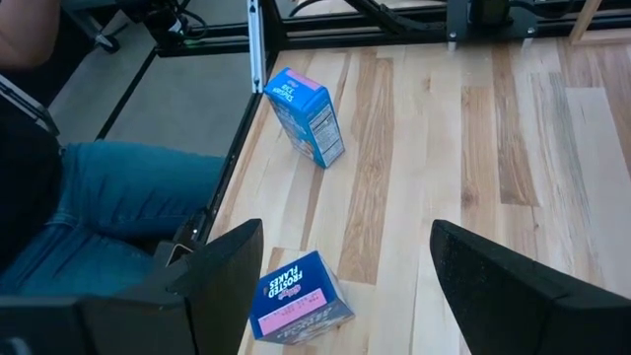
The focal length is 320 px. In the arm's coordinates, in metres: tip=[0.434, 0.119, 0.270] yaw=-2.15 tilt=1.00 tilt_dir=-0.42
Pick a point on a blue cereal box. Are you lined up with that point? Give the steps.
Blue cereal box: at (299, 306)
Where the gripper would land, going straight down: (390, 351)
Error right in the picture ≈ -0.060 m
Error up in the picture ≈ 0.017 m
Picture right, in the arm's axes = (cos(yaw), sin(yaw)) = (cos(-2.15), sin(-2.15)) = (-0.547, -0.837)
Picture up, in the arm's axes = (-sin(yaw), cos(yaw)) = (0.837, -0.547)
Move = error right × picture right + error up × picture up = -0.060 × (-0.547, -0.837) + 0.017 × (0.837, -0.547) = (0.047, 0.041) m
Goal = tip + move = (0.434, 0.119) + (0.047, 0.041) = (0.481, 0.160) m
Distance to move = √(0.047² + 0.041²) = 0.062 m
Lined up (within 0.02 m)? 0.062 ≥ 0.02, so no
